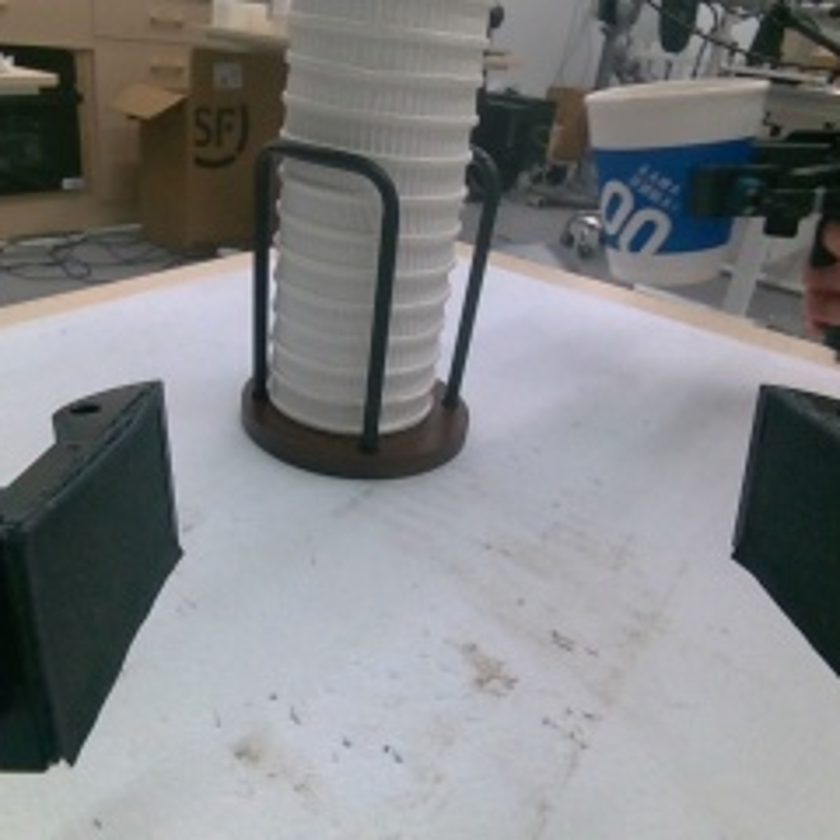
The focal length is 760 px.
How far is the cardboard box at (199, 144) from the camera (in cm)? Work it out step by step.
Real size ≈ 60.9 cm
Opposite edges: (199, 50), (199, 246)
Size in the image = 246 - 50 = 196 px
Depth = focal length * real size / size in the image = 760 * 60.9 / 196 = 236.1 cm
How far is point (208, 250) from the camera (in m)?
2.629
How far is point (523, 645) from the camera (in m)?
0.245
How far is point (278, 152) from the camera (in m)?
0.289
